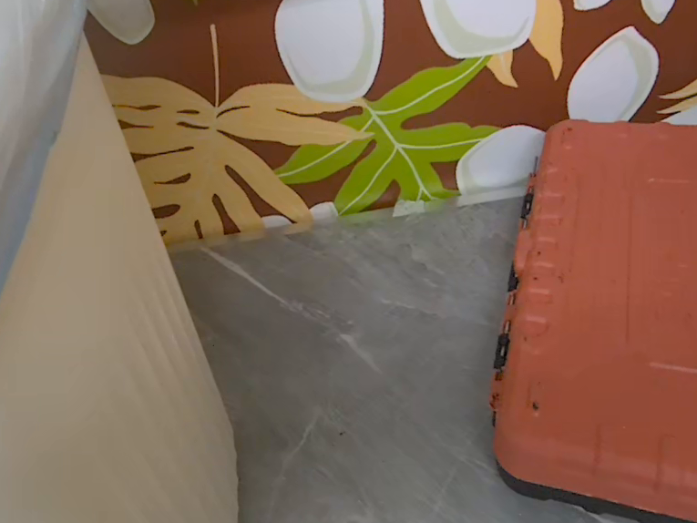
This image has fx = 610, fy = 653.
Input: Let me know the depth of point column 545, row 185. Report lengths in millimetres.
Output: about 434 mm
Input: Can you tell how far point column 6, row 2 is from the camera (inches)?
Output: about 5.6 in
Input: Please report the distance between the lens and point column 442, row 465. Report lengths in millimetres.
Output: about 371 mm
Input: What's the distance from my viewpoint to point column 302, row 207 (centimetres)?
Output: about 55.4 cm
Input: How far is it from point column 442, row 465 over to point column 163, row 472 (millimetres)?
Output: about 189 mm
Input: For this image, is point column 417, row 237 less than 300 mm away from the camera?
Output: no
